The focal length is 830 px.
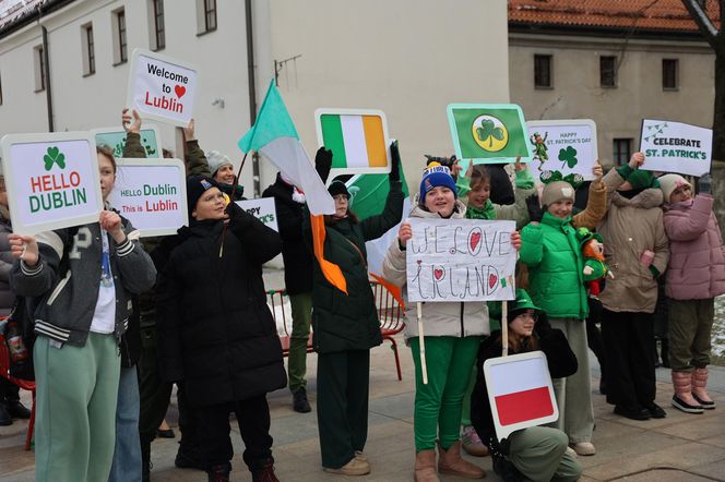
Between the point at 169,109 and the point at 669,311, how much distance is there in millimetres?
4186

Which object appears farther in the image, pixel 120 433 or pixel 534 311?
pixel 534 311

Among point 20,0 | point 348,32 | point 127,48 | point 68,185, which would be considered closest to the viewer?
point 68,185

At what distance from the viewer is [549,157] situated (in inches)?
239

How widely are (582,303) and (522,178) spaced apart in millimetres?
923

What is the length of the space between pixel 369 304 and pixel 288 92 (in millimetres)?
12691

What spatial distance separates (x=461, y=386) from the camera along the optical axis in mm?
5047

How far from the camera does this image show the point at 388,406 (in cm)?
682

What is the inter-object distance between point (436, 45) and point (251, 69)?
15.2 feet

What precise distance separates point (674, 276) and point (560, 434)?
7.45ft

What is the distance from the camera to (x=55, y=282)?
375cm

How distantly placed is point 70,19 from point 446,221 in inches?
907

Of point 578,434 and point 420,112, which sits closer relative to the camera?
point 578,434

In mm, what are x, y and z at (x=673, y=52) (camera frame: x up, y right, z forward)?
(7314, 12062, 32094)

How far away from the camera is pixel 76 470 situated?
3867mm

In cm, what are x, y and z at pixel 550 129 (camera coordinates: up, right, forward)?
(83, 140, 613)

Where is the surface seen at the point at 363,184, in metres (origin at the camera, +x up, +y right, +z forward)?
(0.46, 0.00, 6.78)

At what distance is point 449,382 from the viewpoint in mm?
5031

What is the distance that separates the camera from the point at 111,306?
3918 millimetres

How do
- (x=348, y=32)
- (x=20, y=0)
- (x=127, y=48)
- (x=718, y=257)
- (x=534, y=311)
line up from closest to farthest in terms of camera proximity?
(x=534, y=311)
(x=718, y=257)
(x=348, y=32)
(x=127, y=48)
(x=20, y=0)

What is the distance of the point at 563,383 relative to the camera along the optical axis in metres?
5.28

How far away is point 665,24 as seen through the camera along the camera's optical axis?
3166 centimetres

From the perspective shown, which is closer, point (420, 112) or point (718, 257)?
point (718, 257)
